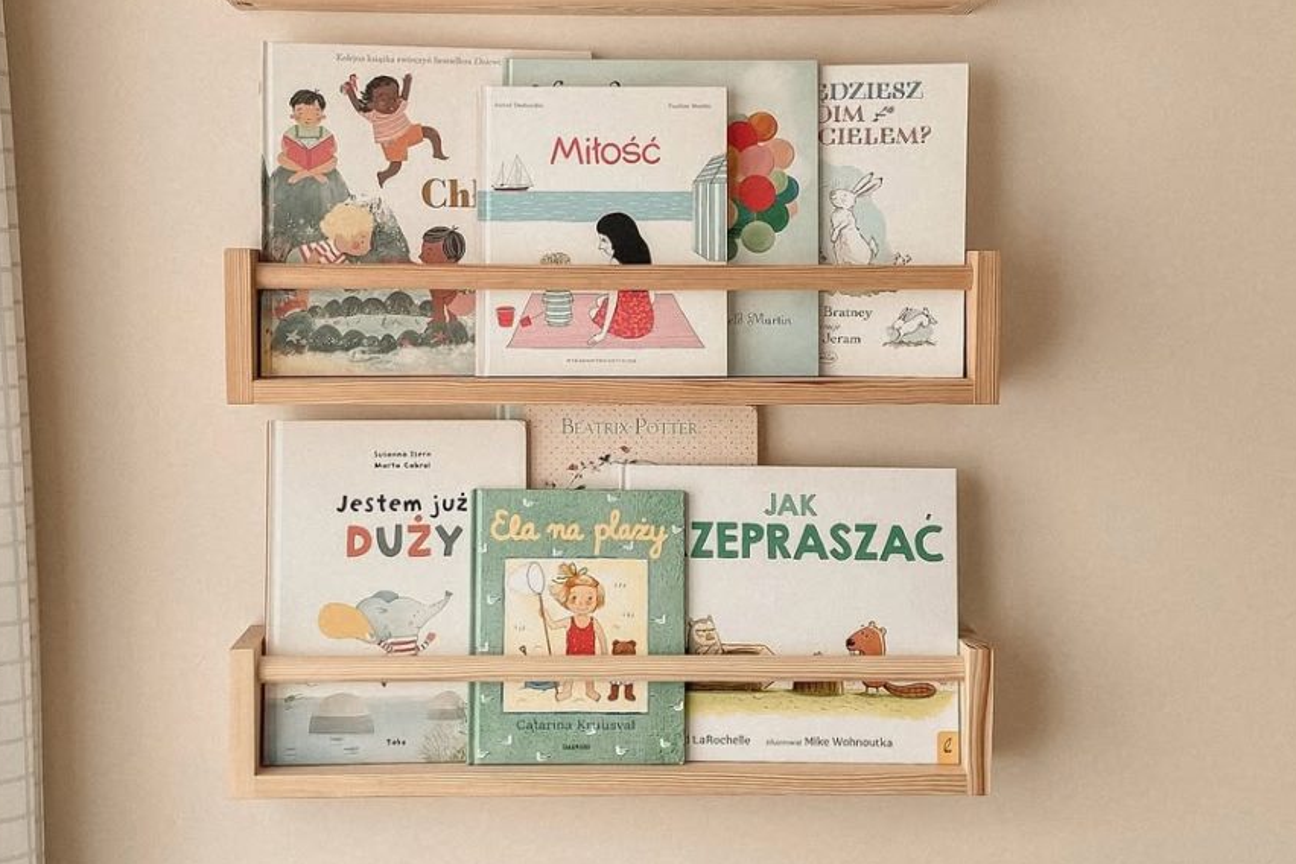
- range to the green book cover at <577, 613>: 62.9 in
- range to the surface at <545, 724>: 62.8 in
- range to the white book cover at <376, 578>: 63.0 in
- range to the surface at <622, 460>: 63.9 in
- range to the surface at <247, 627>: 64.1 in
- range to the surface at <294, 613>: 62.8 in
